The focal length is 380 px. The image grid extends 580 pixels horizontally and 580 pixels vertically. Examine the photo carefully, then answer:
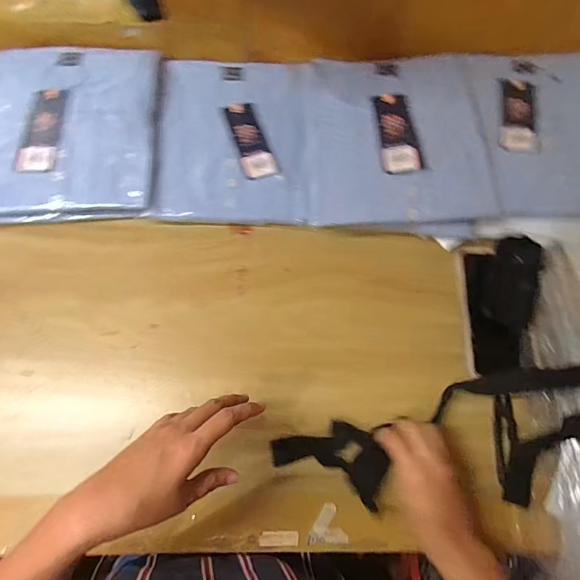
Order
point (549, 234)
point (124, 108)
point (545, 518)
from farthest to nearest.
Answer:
point (124, 108)
point (549, 234)
point (545, 518)

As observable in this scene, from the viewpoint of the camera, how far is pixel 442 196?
0.447 m

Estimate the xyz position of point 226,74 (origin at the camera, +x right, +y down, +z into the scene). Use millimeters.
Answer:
(-90, -304, 540)

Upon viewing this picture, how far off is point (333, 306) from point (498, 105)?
0.350 meters

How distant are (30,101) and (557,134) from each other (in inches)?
25.91

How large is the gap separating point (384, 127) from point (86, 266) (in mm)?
399

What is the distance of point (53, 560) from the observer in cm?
23.6

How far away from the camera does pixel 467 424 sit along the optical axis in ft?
1.310

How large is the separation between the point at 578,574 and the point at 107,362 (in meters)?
0.504

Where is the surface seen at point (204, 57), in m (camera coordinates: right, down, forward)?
(-0.122, -0.333, 0.548)

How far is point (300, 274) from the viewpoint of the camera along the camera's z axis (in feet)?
1.490

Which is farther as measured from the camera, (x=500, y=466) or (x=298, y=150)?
(x=298, y=150)

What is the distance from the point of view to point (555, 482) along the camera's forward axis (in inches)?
14.86

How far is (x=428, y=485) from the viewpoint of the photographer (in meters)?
0.333

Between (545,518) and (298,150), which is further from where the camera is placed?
(298,150)

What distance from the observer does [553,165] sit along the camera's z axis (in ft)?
1.520

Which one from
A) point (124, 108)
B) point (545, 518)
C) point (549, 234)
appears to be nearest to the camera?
point (545, 518)

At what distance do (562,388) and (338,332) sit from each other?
0.231m

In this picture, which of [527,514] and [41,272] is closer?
[527,514]

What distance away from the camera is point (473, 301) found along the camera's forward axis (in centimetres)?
44.3

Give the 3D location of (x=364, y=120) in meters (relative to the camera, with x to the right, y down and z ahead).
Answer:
(0.093, -0.212, 0.477)

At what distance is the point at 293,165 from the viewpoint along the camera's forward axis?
1.588ft

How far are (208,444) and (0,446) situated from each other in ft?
0.836
